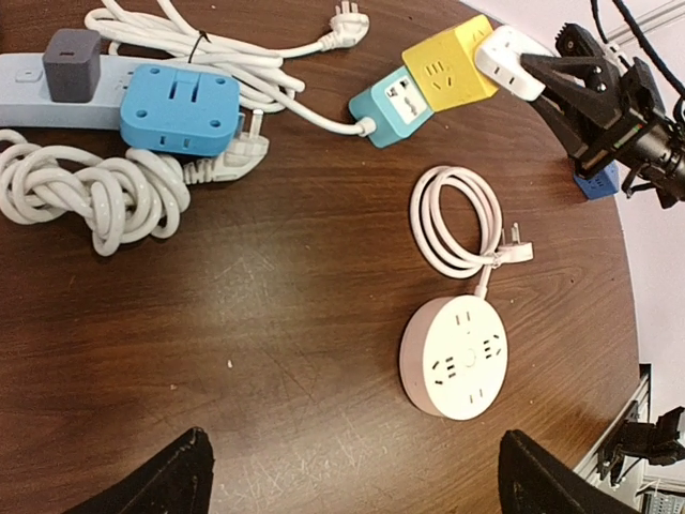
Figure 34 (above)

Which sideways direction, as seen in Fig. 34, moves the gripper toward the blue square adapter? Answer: Left.
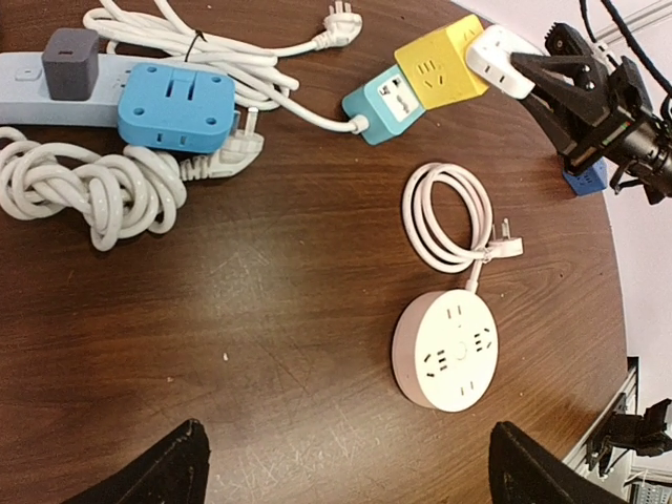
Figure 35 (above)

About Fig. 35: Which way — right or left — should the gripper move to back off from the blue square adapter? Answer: Right.
